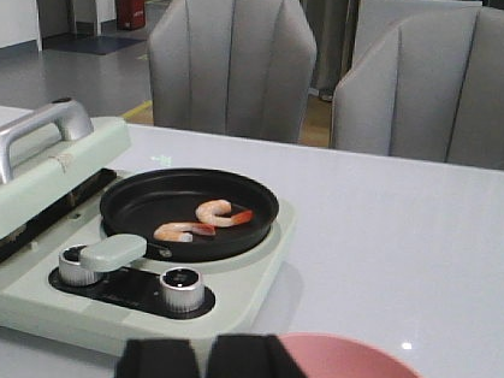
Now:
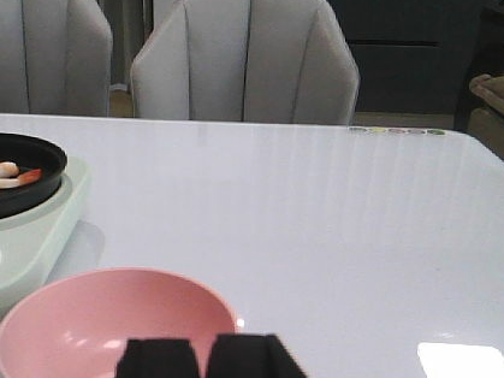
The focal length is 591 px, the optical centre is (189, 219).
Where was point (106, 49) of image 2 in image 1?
[308, 64]
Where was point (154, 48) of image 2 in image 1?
[362, 72]
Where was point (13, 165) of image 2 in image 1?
[228, 204]
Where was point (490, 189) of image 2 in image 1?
out of view
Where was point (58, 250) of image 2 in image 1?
[264, 298]
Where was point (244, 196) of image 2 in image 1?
[452, 255]
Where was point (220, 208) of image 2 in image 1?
[425, 266]
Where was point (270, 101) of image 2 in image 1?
[483, 134]
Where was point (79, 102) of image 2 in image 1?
[275, 115]
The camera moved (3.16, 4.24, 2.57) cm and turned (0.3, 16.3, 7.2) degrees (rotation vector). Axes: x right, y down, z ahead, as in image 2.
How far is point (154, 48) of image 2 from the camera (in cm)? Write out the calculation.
Same point in image 1: (362, 72)
Lens distortion: small
With the camera's turn undone = (362, 72) rotated by (-0.3, -16.3, -7.2) degrees = (171, 71)
Parallax in y = 71 - 48 = 23 px
Pixels from centre = 71 - 219 = -148 px
Depth = (focal length × move down - pixels from centre × move ahead) / parallax = (591 × 4.24 - (-148) × 2.57) / 23 = (2505.84 - (-380.36)) / 23 = 2886.2 / 23 = 125.5 cm
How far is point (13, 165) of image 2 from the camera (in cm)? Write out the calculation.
Same point in image 1: (228, 204)
Lens distortion: small
With the camera's turn undone = (228, 204) rotated by (-0.3, -16.3, -7.2) degrees = (56, 213)
Parallax in y = 213 - 165 = 48 px
Pixels from centre = 213 - 219 = -6 px
Depth = (focal length × move down - pixels from centre × move ahead) / parallax = (591 × 4.24 - (-6) × 2.57) / 48 = (2505.84 - (-15.42)) / 48 = 2521.26 / 48 = 52.5 cm
